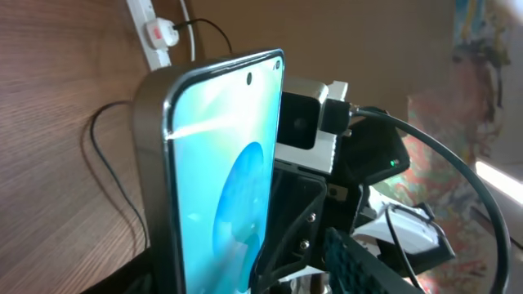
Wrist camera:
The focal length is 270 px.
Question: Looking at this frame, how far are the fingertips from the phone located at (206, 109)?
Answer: roughly 0.056 metres

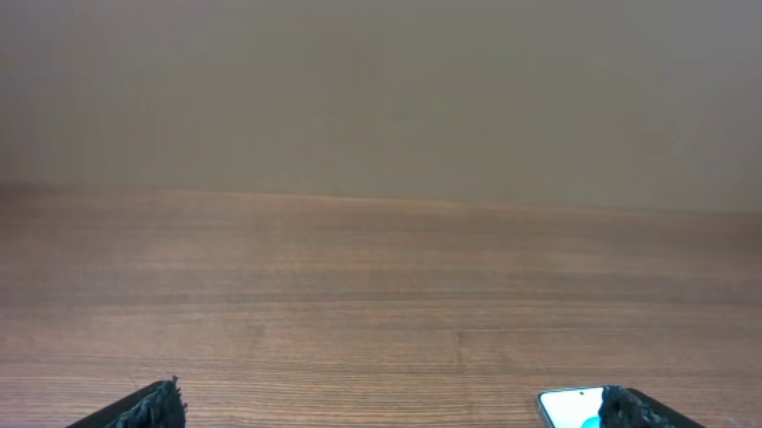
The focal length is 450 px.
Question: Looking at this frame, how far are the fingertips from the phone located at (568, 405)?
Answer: roughly 0.257 metres

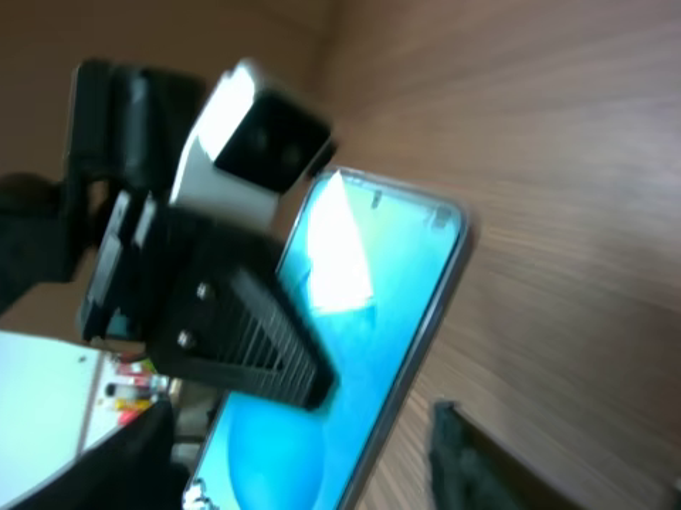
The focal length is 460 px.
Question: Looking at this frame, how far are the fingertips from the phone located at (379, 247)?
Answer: roughly 0.074 metres

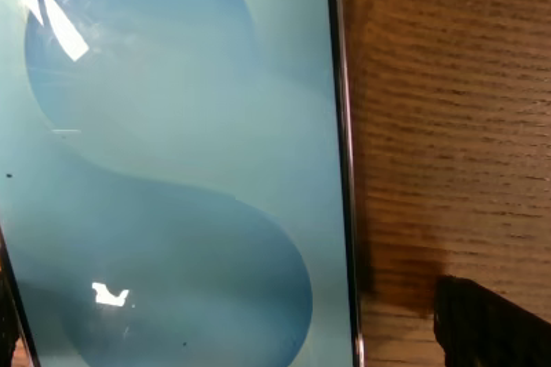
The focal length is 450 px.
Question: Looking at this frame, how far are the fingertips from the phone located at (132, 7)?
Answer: roughly 0.062 metres

